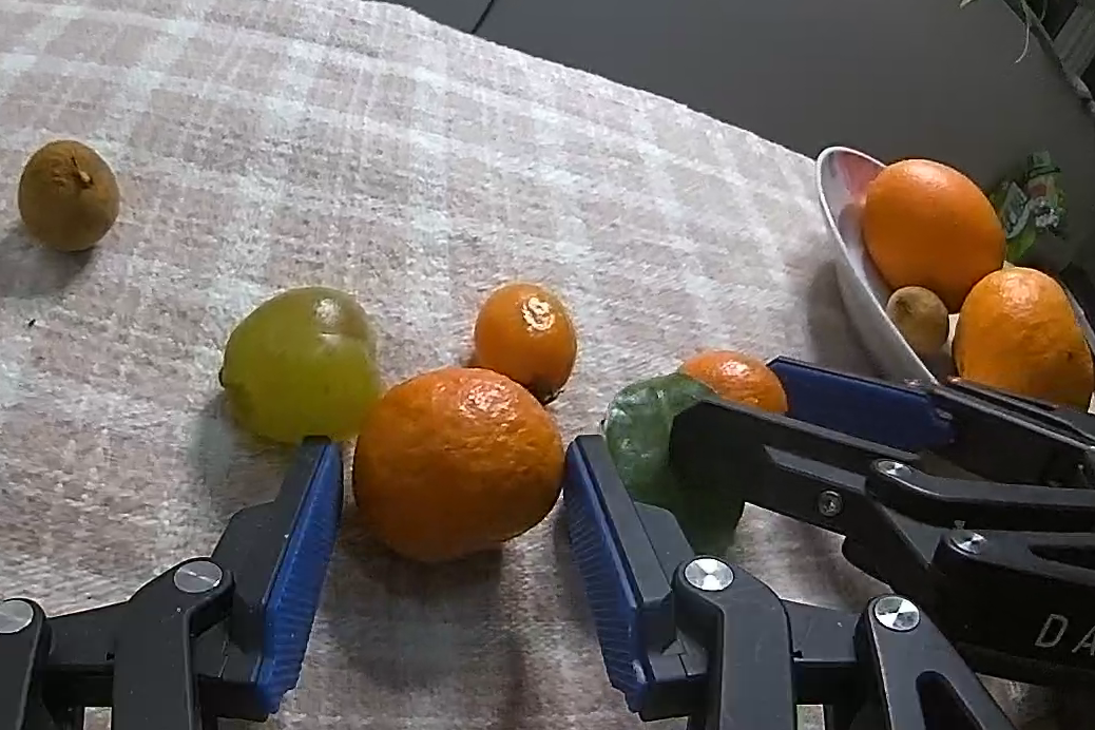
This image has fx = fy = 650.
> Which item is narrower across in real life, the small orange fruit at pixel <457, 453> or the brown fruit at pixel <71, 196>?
brown fruit
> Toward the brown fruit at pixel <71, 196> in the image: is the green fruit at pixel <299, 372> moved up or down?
up
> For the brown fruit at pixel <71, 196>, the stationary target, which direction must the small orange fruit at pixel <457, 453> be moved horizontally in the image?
left
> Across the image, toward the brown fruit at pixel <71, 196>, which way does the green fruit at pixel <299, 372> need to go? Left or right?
left
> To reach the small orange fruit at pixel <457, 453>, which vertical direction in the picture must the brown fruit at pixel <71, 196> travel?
down
